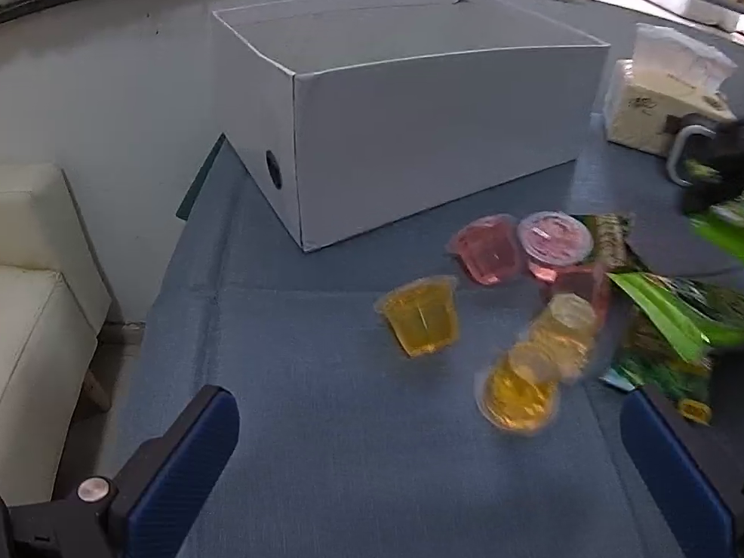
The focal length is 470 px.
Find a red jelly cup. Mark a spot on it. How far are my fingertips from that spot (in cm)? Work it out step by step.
Where the fingertips would meet: at (434, 375), depth ≈ 13.1 cm
Red jelly cup: at (485, 245), depth ≈ 29.0 cm
Ahead = object depth − fingertip depth = 29.0 − 13.1 = 15.9 cm
Right of the fingertips ≈ 3.2 cm
Down from the fingertips ≈ -4.1 cm
Distance = √(ahead² + right² + down²) = √(15.9² + 3.2² + (-4.1)²) = 16.7 cm
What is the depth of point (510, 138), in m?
0.355
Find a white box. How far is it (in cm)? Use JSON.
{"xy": [367, 112], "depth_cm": 25.8}
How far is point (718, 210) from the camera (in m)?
0.220
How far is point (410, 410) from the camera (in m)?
0.225
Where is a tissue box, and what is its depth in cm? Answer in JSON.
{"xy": [644, 101], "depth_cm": 43.7}
